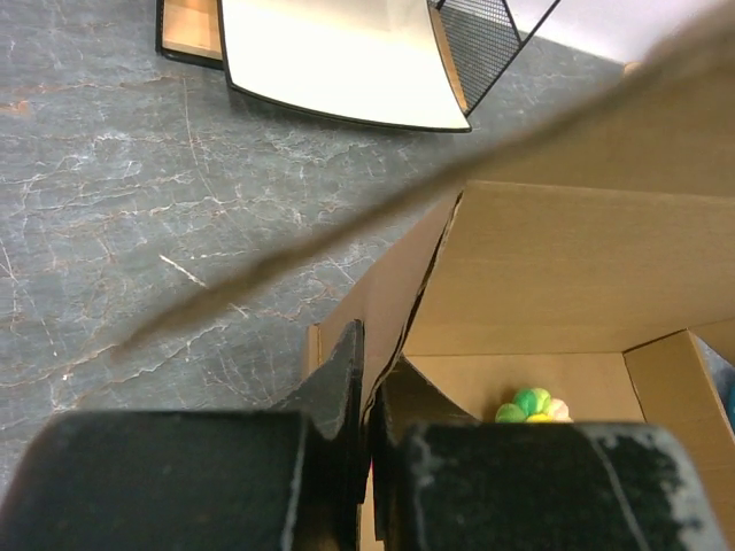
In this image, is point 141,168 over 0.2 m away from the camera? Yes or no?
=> yes
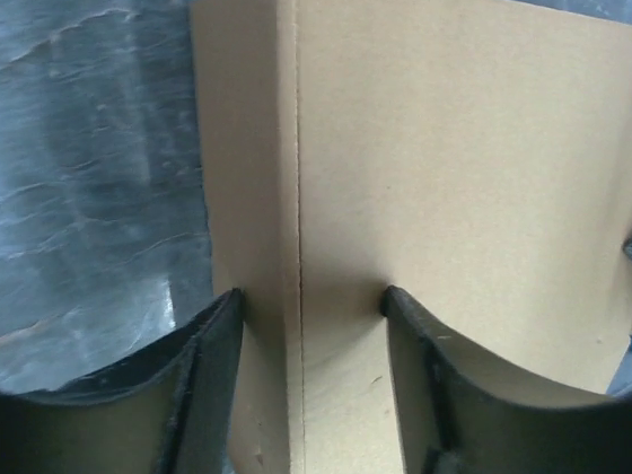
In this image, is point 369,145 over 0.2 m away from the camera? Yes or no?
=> no
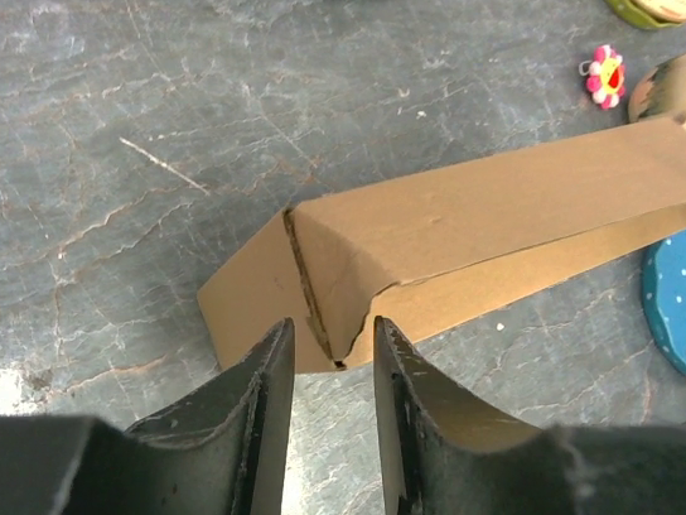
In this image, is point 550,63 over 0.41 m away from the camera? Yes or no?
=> yes
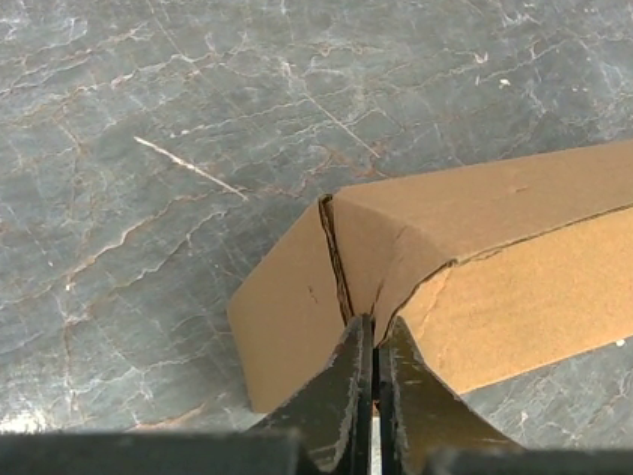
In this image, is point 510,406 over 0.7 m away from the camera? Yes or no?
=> no
